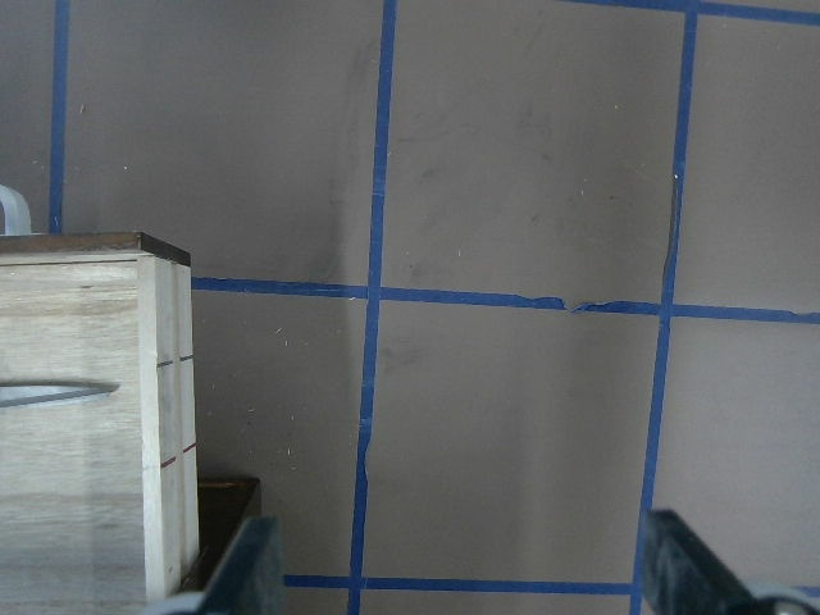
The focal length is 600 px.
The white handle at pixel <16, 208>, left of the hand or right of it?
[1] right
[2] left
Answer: 2
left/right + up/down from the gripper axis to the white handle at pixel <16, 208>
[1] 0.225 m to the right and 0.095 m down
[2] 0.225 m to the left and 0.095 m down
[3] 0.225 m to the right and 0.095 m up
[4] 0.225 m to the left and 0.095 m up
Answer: 4
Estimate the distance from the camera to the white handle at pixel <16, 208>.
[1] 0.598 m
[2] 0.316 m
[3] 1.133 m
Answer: 2
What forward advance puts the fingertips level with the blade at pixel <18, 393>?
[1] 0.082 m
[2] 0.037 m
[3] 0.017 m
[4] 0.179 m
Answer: 4
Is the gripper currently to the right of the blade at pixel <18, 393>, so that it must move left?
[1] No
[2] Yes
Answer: 2
